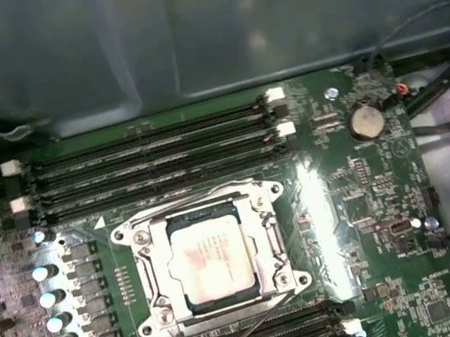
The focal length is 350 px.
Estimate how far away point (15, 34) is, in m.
0.115
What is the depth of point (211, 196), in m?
0.204
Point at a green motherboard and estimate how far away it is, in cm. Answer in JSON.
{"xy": [383, 265], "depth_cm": 21.1}
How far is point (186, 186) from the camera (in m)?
0.204
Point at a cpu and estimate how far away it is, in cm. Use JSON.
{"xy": [210, 263], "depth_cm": 19.5}
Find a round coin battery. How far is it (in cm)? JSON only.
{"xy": [365, 121], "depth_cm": 21.0}
